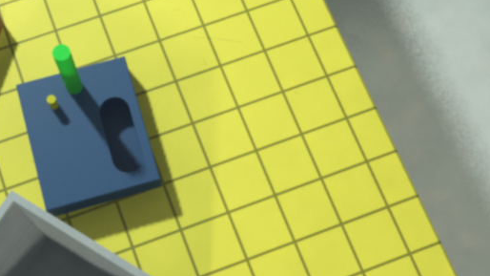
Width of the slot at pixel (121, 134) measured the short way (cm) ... 1.7 cm
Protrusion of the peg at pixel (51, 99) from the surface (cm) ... 0.9 cm
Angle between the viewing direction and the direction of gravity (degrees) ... 20°
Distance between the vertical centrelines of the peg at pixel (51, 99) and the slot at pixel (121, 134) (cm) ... 4.0 cm
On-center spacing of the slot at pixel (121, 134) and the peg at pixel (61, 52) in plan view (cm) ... 3.8 cm
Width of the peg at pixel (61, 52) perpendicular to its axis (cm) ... 0.9 cm
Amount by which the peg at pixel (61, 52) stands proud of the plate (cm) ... 4.2 cm
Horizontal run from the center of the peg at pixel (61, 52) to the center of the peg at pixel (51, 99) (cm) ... 1.5 cm
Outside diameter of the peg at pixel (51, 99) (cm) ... 0.5 cm
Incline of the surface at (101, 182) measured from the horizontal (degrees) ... 0°
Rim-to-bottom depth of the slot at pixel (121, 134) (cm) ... 1.2 cm
